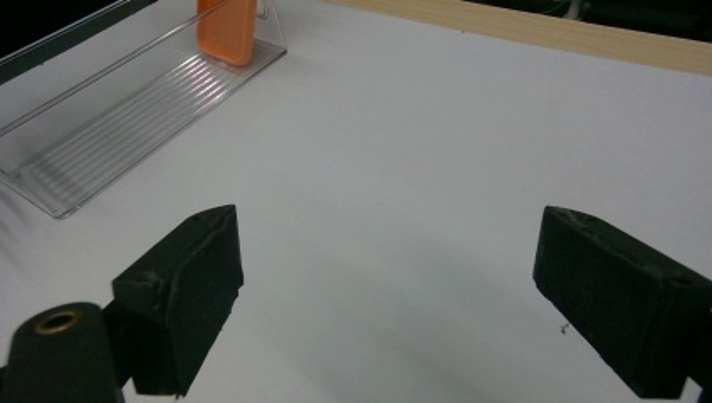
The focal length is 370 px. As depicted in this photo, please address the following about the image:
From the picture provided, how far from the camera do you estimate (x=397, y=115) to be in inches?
11.60

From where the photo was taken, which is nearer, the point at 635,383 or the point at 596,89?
the point at 635,383

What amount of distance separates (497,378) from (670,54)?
1.134 ft

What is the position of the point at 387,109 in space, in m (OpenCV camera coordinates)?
(0.027, -0.076, 0.300)

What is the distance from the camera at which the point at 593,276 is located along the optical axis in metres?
0.078

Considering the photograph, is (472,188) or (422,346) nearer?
(422,346)

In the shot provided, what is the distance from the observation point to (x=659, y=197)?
0.727 feet

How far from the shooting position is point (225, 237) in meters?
0.085

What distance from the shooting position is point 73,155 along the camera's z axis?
0.308 metres

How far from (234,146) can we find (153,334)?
24.9cm

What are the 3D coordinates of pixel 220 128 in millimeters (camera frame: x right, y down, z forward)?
(-114, -63, 310)

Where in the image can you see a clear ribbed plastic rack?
(126,118)

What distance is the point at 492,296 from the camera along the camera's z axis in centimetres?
19.8

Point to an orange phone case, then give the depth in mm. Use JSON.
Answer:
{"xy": [227, 29], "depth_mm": 337}

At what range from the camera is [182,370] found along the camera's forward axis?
0.218 ft

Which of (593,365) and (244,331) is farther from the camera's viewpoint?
(244,331)

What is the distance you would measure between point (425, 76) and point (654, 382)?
29.3cm

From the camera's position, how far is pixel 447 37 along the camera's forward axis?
353mm

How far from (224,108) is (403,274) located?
22.4cm
